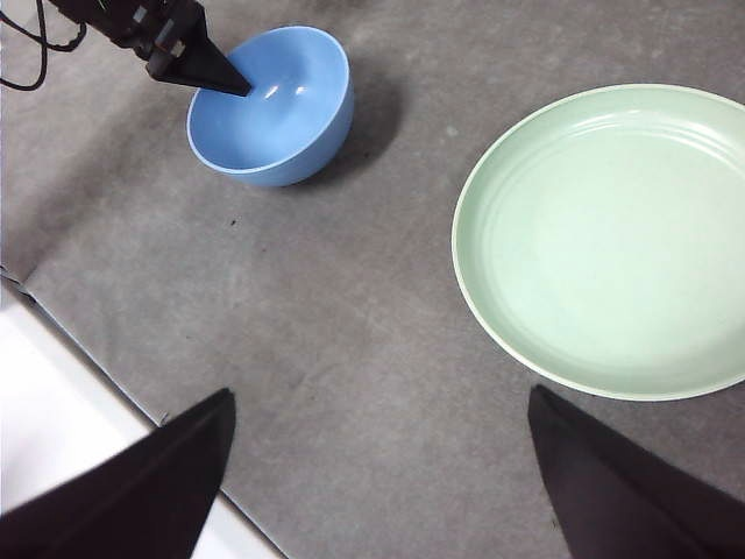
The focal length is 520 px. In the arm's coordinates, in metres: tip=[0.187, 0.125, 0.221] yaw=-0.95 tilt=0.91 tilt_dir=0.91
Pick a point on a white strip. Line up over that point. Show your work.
White strip: at (58, 408)
Where the gripper would land: (507, 493)
Offset right in the image ~ -0.338 m
Offset up in the image ~ 0.069 m
Image right, in the arm's axes = (cos(yaw), sin(yaw)) = (cos(-0.95), sin(-0.95)) = (0.582, -0.813)
Image up, in the arm's axes = (-sin(yaw), cos(yaw)) = (0.813, 0.582)
Move = offset right * image right + offset up * image up = -0.338 * (0.582, -0.813) + 0.069 * (0.813, 0.582) = (-0.141, 0.315) m
Target = tip + move = (0.187, 0.125) + (-0.141, 0.315) = (0.046, 0.440) m
Length of the move = sqrt((-0.141)**2 + 0.315**2) = 0.345 m
Lined up to begin with (within 0.02 m)? 0.345 >= 0.02, so no
